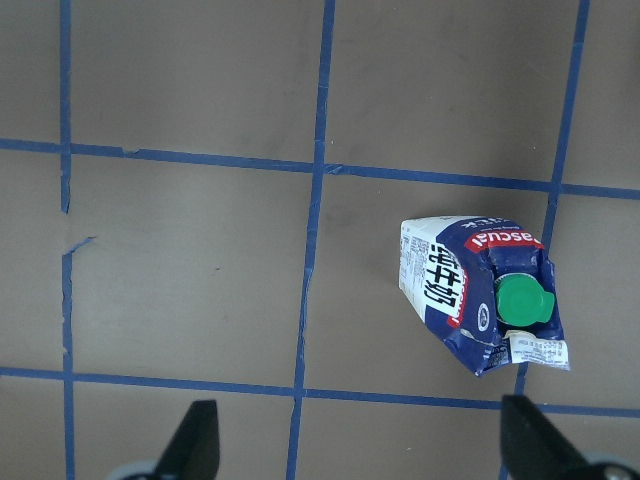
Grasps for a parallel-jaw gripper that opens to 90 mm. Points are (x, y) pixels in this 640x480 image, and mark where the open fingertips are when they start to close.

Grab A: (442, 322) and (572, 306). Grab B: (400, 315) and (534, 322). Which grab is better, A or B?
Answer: A

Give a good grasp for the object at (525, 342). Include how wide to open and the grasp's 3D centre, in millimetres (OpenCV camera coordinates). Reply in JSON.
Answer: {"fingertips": [[435, 343], [568, 319]], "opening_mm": 88, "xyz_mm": [116, 62, 303]}

